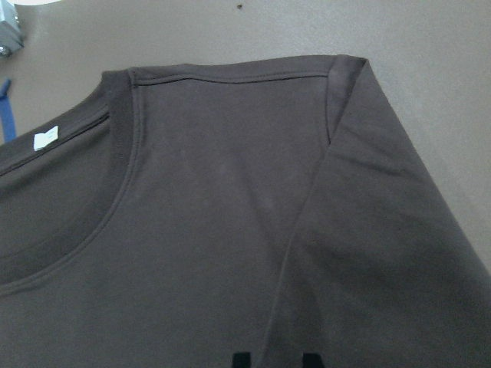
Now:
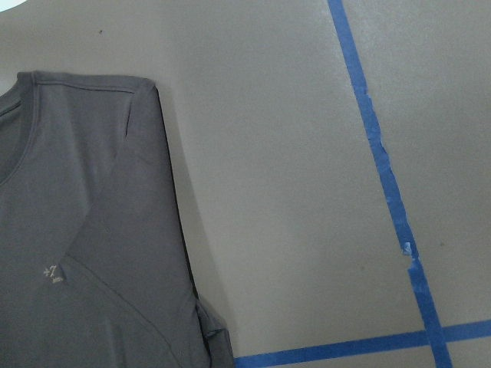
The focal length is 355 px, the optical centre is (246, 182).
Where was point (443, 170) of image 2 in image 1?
out of view
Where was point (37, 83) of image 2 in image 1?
[137, 85]
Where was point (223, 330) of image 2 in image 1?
out of view
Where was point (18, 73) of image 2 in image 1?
[104, 73]
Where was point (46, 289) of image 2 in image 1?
out of view
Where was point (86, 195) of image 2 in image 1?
[261, 246]
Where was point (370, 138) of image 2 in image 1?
out of view
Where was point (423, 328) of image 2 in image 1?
out of view
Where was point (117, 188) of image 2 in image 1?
[326, 227]
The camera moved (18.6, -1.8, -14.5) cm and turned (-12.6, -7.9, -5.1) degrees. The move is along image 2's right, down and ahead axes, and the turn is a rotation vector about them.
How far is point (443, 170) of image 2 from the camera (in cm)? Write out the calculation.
Match in image 1: out of view, so can't triangulate
Depth ≈ 24.5 cm
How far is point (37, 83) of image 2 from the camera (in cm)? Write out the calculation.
Match in image 1: (137, 85)
Lens distortion: small
With the camera's turn undone = (137, 85) rotated by (12.6, 7.9, 5.1) degrees = (194, -9)
Parallax in x = 194 - 37 = 157 px
Pixels from centre = 194 - 246 = -52 px
Depth = (focal length * move right - pixels from centre * move ahead) / parallax = (355 * 18.6 - (-52) * (-14.5)) / 157 = (6603 - 754) / 157 = 5849 / 157 = 37.3 cm
